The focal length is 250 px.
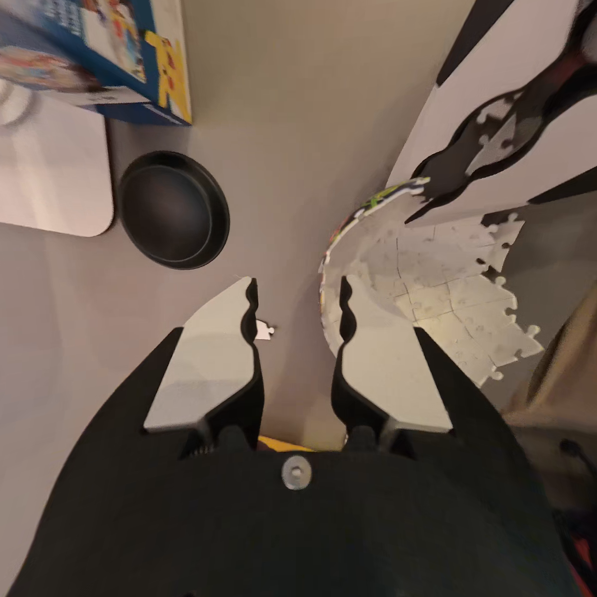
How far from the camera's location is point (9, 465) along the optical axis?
1.138 feet

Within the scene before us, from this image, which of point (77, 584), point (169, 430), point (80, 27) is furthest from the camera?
point (80, 27)

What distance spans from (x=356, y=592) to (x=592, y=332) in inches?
13.48

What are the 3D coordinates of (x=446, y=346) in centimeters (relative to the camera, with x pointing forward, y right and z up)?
(18.5, 10.9, -3.5)

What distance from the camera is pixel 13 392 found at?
0.292 metres

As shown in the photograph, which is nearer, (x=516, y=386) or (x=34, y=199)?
(x=34, y=199)

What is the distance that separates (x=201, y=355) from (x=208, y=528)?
0.149 feet

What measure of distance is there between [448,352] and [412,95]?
0.587ft

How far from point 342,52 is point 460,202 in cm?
12.6

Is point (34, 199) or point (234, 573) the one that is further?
point (34, 199)

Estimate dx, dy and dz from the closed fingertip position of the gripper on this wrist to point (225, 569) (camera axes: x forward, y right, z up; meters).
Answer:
(-0.105, -0.011, -0.052)

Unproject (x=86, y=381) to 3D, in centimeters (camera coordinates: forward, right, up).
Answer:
(28.0, -23.6, -9.2)

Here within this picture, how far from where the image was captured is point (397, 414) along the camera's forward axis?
0.063 metres

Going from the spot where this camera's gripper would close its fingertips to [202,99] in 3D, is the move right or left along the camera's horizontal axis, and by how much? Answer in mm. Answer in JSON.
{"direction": "left", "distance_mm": 68}

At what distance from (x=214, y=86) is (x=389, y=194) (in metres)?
0.150

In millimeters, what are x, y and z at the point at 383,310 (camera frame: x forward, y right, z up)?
(100, 34, -5)

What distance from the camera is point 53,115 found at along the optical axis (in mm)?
181

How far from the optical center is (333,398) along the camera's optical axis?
0.077m

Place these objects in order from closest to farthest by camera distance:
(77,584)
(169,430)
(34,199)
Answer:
(77,584) → (169,430) → (34,199)

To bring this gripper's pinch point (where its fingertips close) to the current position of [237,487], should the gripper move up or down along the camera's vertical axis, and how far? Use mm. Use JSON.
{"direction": "down", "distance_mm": 46}

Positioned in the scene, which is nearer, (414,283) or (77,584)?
(77,584)

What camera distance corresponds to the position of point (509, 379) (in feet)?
0.814

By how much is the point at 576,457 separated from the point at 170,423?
6.340 feet

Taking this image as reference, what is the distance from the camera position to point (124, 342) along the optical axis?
0.257 m

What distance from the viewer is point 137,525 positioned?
0.139ft

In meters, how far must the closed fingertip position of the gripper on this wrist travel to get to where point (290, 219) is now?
0.081

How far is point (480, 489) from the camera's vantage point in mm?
50
